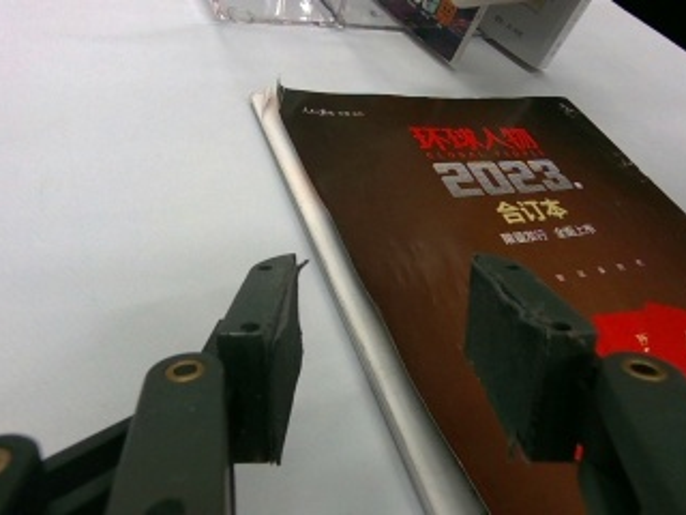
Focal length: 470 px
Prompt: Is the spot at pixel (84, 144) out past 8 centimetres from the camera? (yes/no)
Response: yes

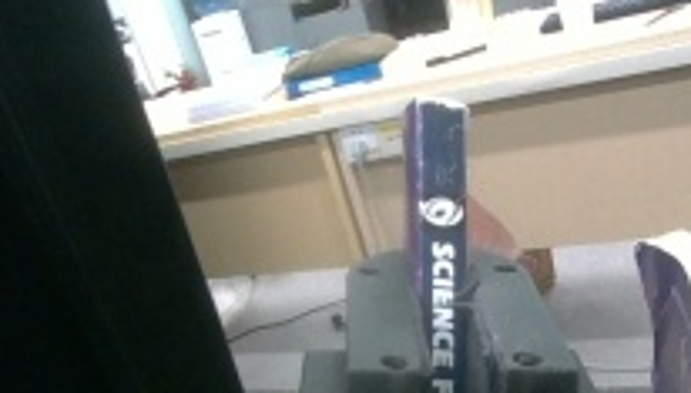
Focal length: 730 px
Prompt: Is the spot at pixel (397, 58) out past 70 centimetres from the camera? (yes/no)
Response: yes

